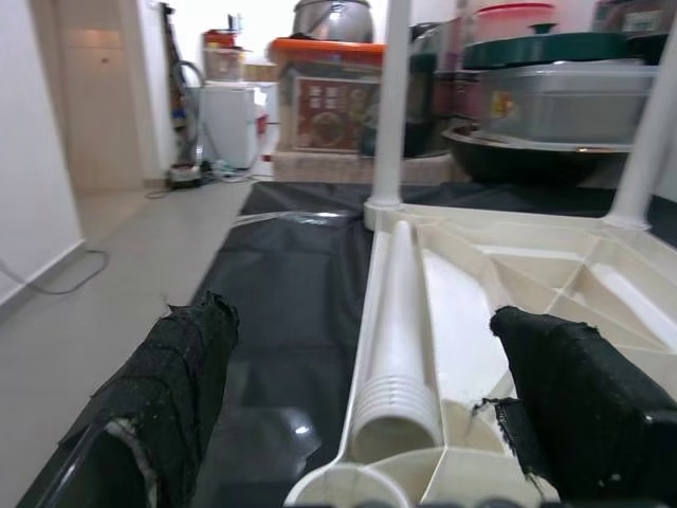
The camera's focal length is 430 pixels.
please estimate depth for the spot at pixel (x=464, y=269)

49.7 centimetres.

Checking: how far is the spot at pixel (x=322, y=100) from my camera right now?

114.8 centimetres.

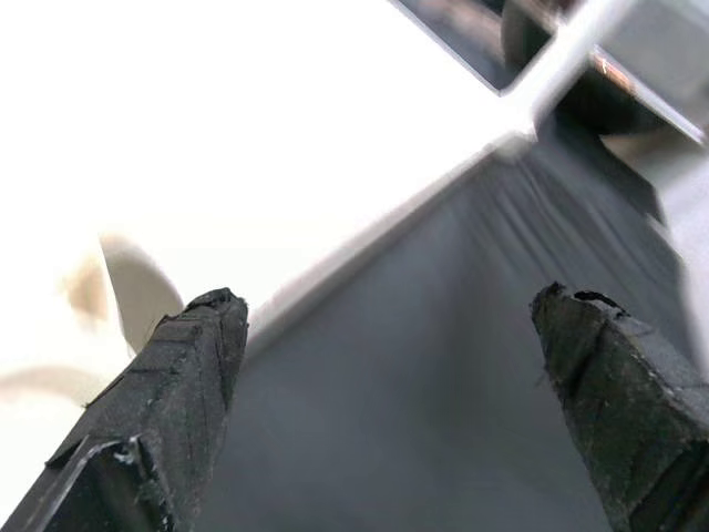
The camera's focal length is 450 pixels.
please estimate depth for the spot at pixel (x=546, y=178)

50.0 centimetres.

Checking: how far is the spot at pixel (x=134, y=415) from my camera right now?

6.1 centimetres.

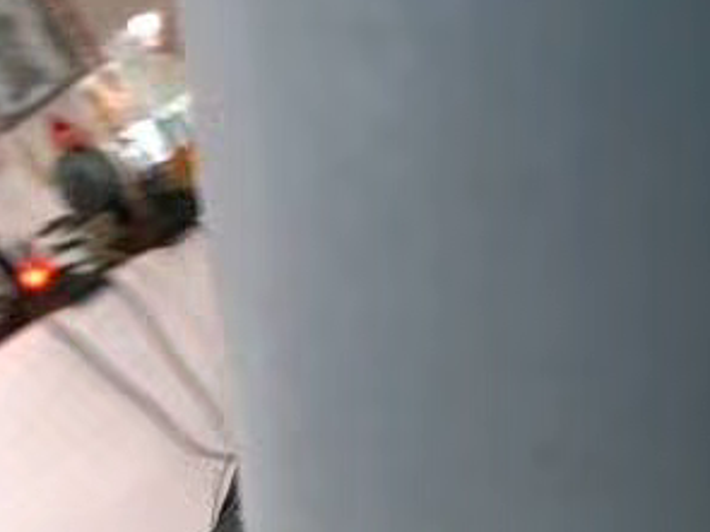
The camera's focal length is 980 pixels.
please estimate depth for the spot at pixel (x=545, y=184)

5.7 centimetres.

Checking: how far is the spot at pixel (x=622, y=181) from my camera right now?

5.6 centimetres.

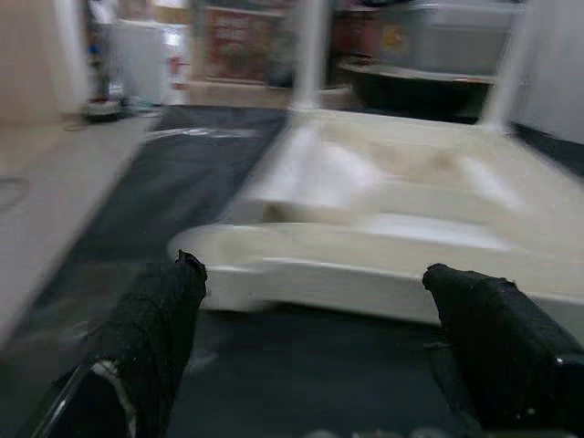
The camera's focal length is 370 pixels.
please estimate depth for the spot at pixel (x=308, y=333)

23.5 centimetres.

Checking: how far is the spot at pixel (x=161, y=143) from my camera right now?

54.3 centimetres.

